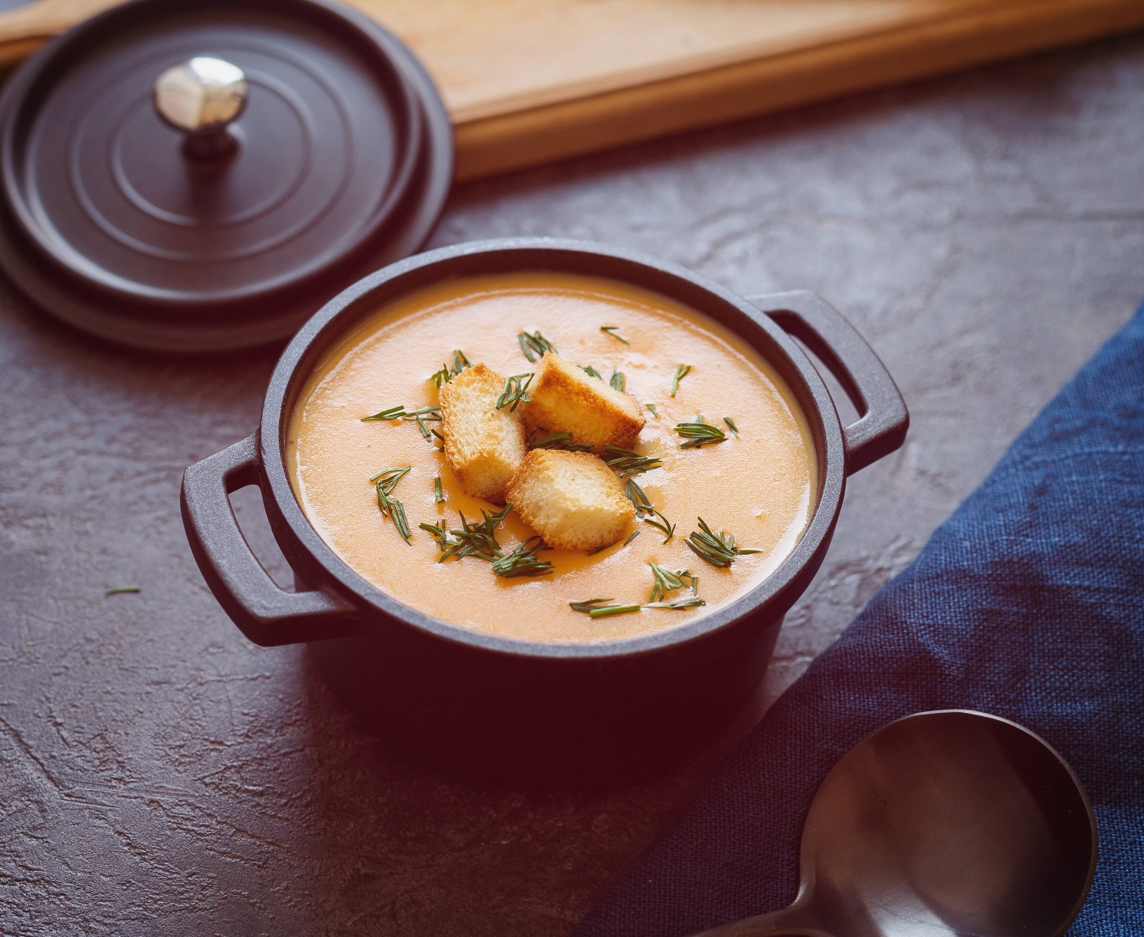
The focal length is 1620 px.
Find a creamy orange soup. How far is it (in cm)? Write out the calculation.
Pixel: (648, 364)
Opposite edges: (291, 437), (812, 465)
Size in pixels = √((812 - 291)² + (465 - 437)²) = 522 px
Real size ≈ 9.8 cm
Distance from the camera = focal length × real size / size in pixels = 1620 × 9.8 / 522 = 30.4 cm
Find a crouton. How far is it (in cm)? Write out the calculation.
Pixel: (480, 433)
Opposite edges: (467, 369), (495, 503)
Size in pixels = √((495 - 467)² + (503 - 369)²) = 137 px
Real size ≈ 2.5 cm
Distance from the camera = focal length × real size / size in pixels = 1620 × 2.5 / 137 = 29.6 cm
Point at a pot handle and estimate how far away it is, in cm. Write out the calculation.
Pixel: (242, 564)
Opposite edges: (193, 466), (301, 640)
Size in pixels = √((301 - 193)² + (640 - 466)²) = 205 px
Real size ≈ 3.5 cm
Distance from the camera = focal length × real size / size in pixels = 1620 × 3.5 / 205 = 27.7 cm
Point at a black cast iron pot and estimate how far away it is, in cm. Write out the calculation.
Pixel: (502, 673)
Opposite edges: (251, 638), (903, 438)
Size in pixels = √((903 - 251)² + (638 - 438)²) = 682 px
Real size ≈ 12.1 cm
Distance from the camera = focal length × real size / size in pixels = 1620 × 12.1 / 682 = 28.7 cm
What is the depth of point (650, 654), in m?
0.27
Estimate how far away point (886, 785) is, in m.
0.29
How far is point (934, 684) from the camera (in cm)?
31.4
